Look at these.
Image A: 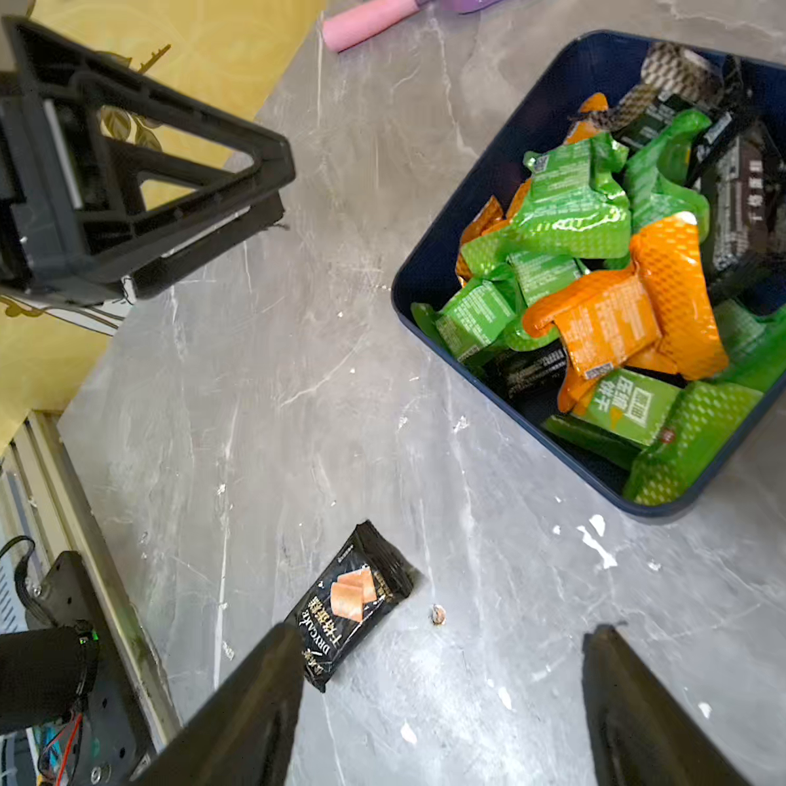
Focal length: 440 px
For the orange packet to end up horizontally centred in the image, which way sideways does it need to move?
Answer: Left.
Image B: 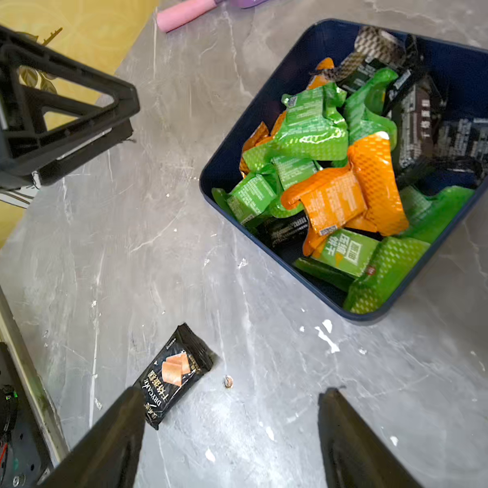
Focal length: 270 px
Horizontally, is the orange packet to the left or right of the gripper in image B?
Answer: Right.
